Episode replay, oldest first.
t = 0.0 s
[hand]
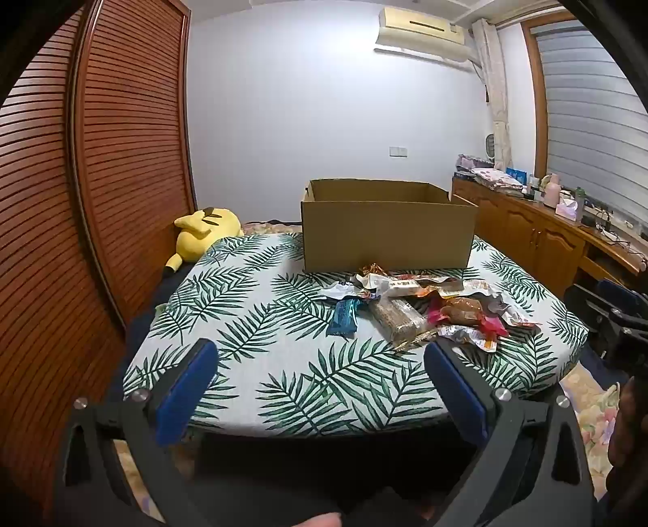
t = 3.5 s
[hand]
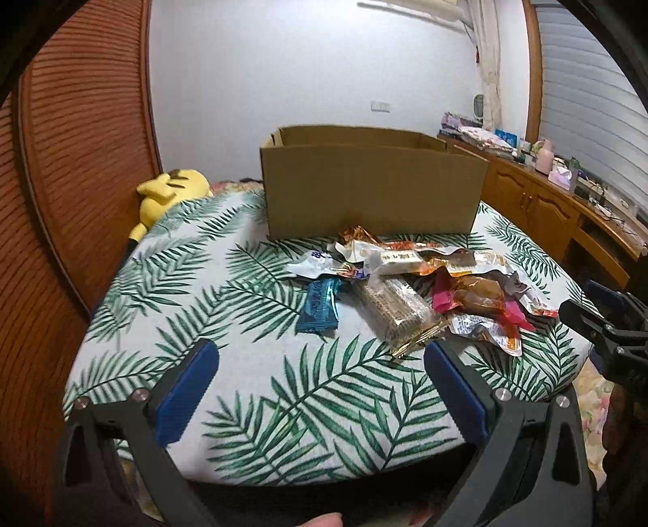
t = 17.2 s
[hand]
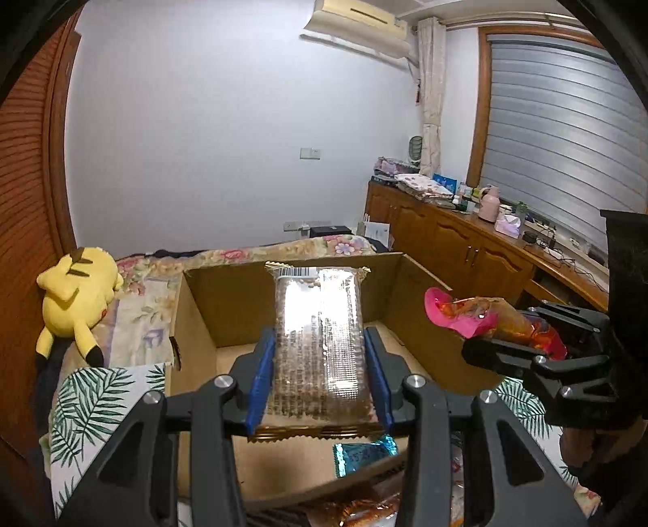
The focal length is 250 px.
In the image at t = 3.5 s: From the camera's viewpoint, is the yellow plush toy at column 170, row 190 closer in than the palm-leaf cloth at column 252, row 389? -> no
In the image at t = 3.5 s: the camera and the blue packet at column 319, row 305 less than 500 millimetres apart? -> yes
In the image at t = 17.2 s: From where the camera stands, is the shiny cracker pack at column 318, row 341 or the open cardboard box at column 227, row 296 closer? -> the shiny cracker pack
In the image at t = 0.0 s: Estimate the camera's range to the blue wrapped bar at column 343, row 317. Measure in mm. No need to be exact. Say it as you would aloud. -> two hundred ninety-six millimetres
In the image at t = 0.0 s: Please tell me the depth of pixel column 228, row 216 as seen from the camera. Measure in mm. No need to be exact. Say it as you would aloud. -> one thousand one hundred sixty-two millimetres
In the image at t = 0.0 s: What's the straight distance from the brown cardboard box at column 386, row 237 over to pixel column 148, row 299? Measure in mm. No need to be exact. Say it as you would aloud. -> eight hundred thirty-three millimetres
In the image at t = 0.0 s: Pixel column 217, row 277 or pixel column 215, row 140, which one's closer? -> pixel column 217, row 277
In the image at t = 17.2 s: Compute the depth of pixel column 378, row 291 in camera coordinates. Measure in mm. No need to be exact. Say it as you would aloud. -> three hundred seventy-four millimetres
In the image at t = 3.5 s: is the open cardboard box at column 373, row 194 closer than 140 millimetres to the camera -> no
